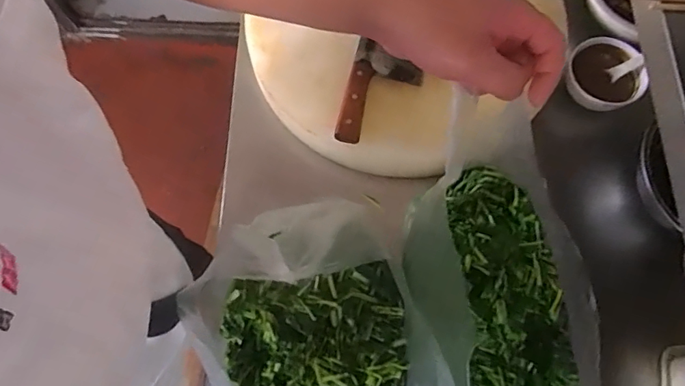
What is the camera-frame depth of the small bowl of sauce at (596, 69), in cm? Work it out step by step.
Opposite edges: (564, 79), (648, 79)
True size parallel to the image plane ≈ 12.6 cm
Size in the image = 648 - 564 = 84 px
Focal length ≈ 470 px
Depth = focal length × true size / size in the image = 470 × 12.6 / 84 = 70.5 cm
